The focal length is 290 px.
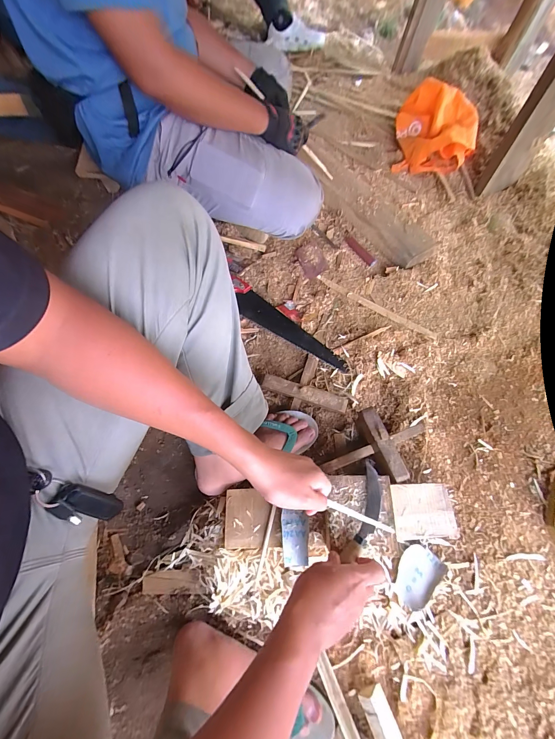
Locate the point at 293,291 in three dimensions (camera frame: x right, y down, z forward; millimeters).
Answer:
(43, -211, 794)

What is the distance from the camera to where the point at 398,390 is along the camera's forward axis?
67.9 cm

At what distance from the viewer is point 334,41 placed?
135.7 centimetres

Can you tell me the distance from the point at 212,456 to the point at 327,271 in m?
0.571

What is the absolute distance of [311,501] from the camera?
1.135 feet

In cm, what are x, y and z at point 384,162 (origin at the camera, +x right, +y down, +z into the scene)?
(38.1, -73.9, 104.8)

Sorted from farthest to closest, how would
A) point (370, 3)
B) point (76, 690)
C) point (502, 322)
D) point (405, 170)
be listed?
1. point (370, 3)
2. point (405, 170)
3. point (502, 322)
4. point (76, 690)

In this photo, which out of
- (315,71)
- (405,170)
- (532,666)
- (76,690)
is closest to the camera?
(76,690)

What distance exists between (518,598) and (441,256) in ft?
2.695

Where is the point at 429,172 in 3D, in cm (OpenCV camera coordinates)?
(52.5, -68.1, 101.8)

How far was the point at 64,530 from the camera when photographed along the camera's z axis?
329mm

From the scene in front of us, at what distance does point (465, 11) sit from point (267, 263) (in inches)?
90.74

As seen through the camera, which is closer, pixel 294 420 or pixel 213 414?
pixel 213 414

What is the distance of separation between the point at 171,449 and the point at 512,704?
0.709 meters

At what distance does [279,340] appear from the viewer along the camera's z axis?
0.729 metres

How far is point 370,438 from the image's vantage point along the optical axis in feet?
1.994

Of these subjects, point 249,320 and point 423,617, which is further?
point 249,320

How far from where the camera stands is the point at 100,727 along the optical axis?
0.896 ft

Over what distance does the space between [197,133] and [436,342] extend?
0.740m

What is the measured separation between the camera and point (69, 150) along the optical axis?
3.459 ft

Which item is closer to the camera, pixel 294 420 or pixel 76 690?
pixel 76 690

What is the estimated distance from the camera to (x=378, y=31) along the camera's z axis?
143.8cm

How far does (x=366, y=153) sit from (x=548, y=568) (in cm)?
128.0
